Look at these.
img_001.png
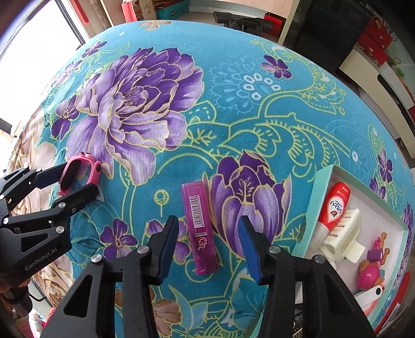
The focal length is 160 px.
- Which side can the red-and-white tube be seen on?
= right
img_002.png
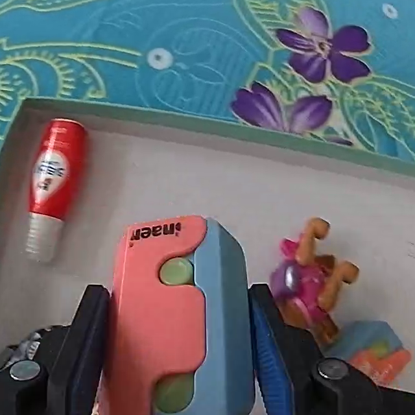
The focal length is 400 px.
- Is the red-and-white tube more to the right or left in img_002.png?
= left
